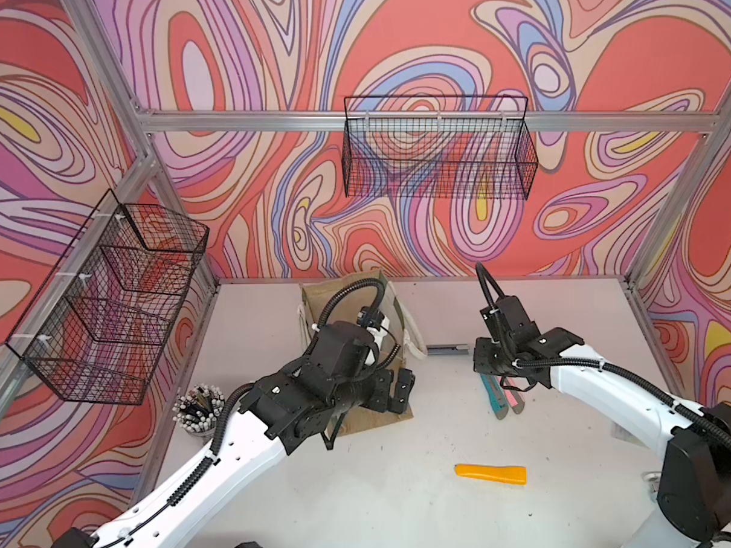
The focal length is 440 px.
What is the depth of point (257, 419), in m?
0.480
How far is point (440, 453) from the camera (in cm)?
91.6
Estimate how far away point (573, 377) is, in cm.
58.2
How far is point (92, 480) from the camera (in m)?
0.800
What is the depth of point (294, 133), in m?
0.951
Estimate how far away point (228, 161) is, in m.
0.994
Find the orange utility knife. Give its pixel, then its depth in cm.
(498, 474), 88.1 cm
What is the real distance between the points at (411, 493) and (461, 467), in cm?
11.4
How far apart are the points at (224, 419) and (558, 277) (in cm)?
104.7
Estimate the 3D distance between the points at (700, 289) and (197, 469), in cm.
105.5
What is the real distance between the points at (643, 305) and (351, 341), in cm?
100.9
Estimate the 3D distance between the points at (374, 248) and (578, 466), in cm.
71.6
